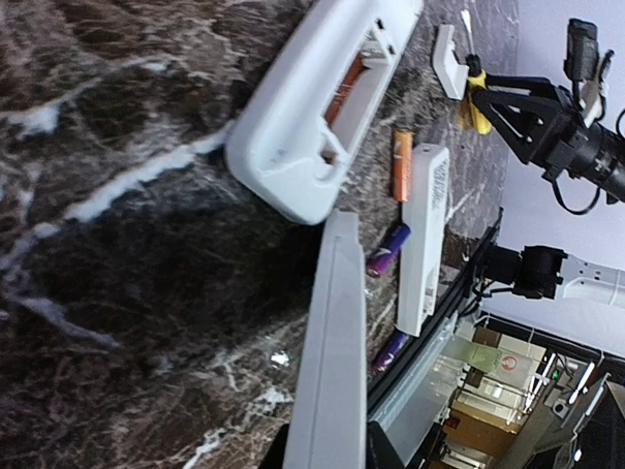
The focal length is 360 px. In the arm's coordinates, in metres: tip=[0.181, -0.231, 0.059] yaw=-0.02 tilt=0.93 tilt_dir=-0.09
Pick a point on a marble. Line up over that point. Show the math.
Marble: pixel (155, 294)
Spot straight below the gripper: (211, 359)
Gap right in the image ≈ -0.013 m
Gap up in the image ≈ 0.036 m
Image right, in the arm's axes = (cos(yaw), sin(yaw)) = (cos(-0.02), sin(-0.02)) = (1.000, -0.020)
Image up, in the arm's axes = (-sin(yaw), cos(yaw)) = (0.020, 1.000)
Move = gap right · image right + gap up · image up = -0.013 · (1.000, -0.020) + 0.036 · (0.020, 1.000) = (-0.012, 0.036) m
New position = tip + move = (0.181, -0.231) + (-0.012, 0.036) = (0.169, -0.195) m
Length of the move = √((-0.012)² + 0.036²) = 0.038 m
Lined up before the move (within 0.02 m)? 0.038 ≥ 0.02, so no
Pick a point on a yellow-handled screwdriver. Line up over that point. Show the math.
Yellow-handled screwdriver: pixel (476, 72)
Spot straight below the gripper: (211, 359)
Gap right in the image ≈ 0.300 m
Gap up in the image ≈ 0.104 m
Image right, in the arm's axes = (cos(yaw), sin(yaw)) = (cos(-0.02), sin(-0.02)) = (1.000, -0.020)
Image up, in the arm's axes = (-sin(yaw), cos(yaw)) = (0.020, 1.000)
Move = gap right · image right + gap up · image up = 0.300 · (1.000, -0.020) + 0.104 · (0.020, 1.000) = (0.302, 0.098) m
New position = tip + move = (0.181, -0.231) + (0.302, 0.098) = (0.483, -0.133) m
Length of the move = √(0.302² + 0.098²) = 0.318 m
Lined up before the move (within 0.02 m)? 0.318 ≥ 0.02, so no
